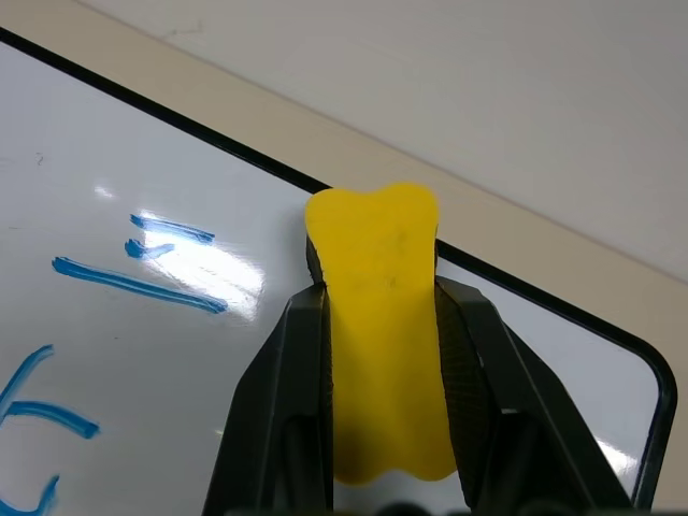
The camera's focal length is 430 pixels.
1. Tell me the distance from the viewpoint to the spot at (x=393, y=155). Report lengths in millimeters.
About 133 millimeters.
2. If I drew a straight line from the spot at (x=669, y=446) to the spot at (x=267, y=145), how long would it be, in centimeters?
Estimated: 13.9 centimeters.
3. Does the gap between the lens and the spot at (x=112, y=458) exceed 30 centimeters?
no
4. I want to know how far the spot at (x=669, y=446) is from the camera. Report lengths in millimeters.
Roughly 111 millimeters.
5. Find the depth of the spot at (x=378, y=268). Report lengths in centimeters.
Roughly 9.5 centimeters from the viewpoint.
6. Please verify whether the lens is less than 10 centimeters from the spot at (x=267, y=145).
no
